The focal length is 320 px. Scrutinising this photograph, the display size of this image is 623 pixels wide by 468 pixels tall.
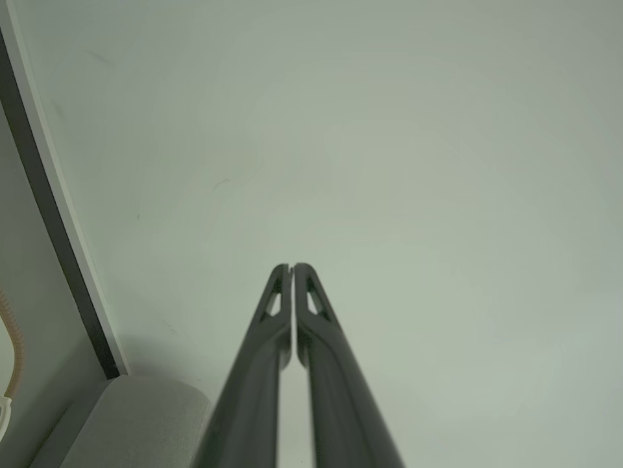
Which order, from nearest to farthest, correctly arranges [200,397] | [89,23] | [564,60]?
[89,23]
[564,60]
[200,397]

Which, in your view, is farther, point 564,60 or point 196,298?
point 196,298

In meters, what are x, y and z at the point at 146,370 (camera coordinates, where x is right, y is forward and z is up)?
(-0.450, 0.806, -0.373)

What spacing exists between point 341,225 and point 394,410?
620 mm

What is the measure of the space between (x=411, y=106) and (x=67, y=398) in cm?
93.4

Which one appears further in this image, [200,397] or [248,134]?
[200,397]

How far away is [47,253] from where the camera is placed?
0.599 meters

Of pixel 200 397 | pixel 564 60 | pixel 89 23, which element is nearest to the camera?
pixel 89 23

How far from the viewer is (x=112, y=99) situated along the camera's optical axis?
0.510 meters

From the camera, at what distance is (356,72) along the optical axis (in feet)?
1.718

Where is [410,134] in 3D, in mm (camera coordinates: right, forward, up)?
(171, 573, 173)

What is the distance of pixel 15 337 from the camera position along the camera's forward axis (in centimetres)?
36.2

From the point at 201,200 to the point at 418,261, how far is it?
1.527ft

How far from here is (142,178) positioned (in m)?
0.574

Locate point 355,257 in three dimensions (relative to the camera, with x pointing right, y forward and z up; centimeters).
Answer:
(9.3, 68.0, -5.0)

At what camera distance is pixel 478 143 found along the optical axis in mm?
585

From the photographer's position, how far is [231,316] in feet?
2.408

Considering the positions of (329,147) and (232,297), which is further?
(232,297)

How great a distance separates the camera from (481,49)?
0.519 metres

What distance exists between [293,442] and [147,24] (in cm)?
109.6

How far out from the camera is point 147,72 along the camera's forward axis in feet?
1.630

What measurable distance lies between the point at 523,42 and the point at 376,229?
0.377 meters

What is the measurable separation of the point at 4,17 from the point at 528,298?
111.8cm
